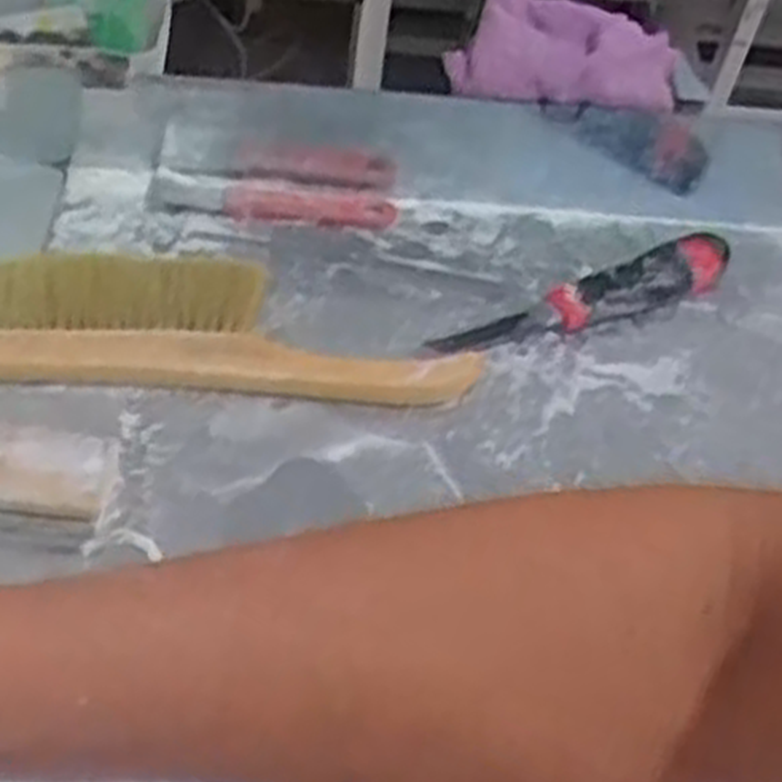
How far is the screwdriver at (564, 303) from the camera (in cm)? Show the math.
Edge pixels: (428, 355), (730, 246)
Physical span across the line of sight ≈ 20.5 cm
Span in the image = √((730 − 428)² + (355 − 246)²) = 321 px
Focal length ≈ 1230 px
Distance from the camera = focal length × physical span / span in the image = 1230 × 20.5 / 321 = 78.6 cm
